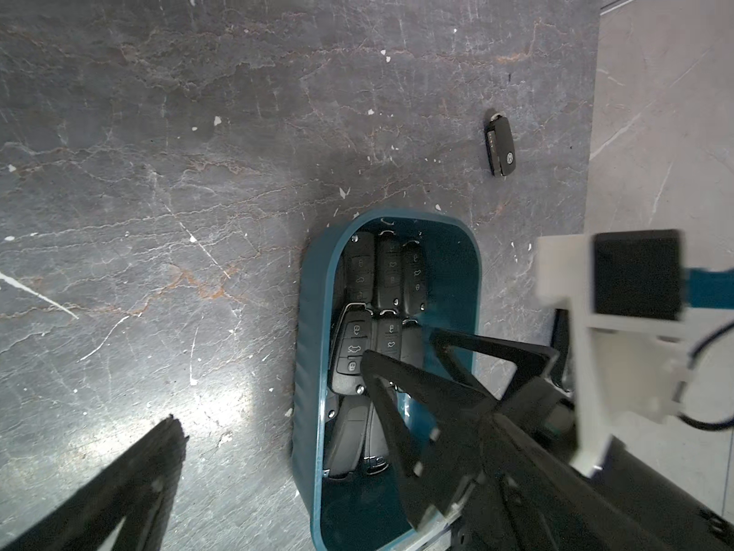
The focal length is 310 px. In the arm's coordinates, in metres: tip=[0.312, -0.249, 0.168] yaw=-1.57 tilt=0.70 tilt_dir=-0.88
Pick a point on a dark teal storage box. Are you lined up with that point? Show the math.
Dark teal storage box: at (355, 515)
Where the gripper would land, going straight down: (217, 330)
Error right in the image ≈ 0.099 m
Error up in the image ≈ -0.153 m
Image right, in the arm's axes = (cos(yaw), sin(yaw)) = (cos(-1.57), sin(-1.57)) = (0.001, -1.000)
Image up, in the arm's axes = (-sin(yaw), cos(yaw)) = (1.000, 0.001)
Move = error right * image right + error up * image up = 0.099 * (0.001, -1.000) + (-0.153) * (1.000, 0.001) = (-0.153, -0.099) m
Target = tip + move = (0.312, -0.249) + (-0.153, -0.099) = (0.159, -0.348) m
Distance to move = sqrt((-0.153)^2 + (-0.099)^2) = 0.182 m
Lined up (within 0.02 m)? 0.182 >= 0.02, so no
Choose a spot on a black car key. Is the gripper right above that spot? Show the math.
Black car key: at (414, 255)
Where the gripper would land, going straight down: (217, 330)
Error right in the image ≈ 0.176 m
Error up in the image ≈ 0.048 m
Image right, in the arm's axes = (cos(yaw), sin(yaw)) = (cos(-1.57), sin(-1.57)) = (0.001, -1.000)
Image up, in the arm's axes = (-sin(yaw), cos(yaw)) = (1.000, 0.001)
Move = error right * image right + error up * image up = 0.176 * (0.001, -1.000) + 0.048 * (1.000, 0.001) = (0.048, -0.176) m
Target = tip + move = (0.312, -0.249) + (0.048, -0.176) = (0.360, -0.425) m
Distance to move = sqrt(0.048^2 + (-0.176)^2) = 0.182 m
Lined up (within 0.02 m)? 0.182 >= 0.02, so no
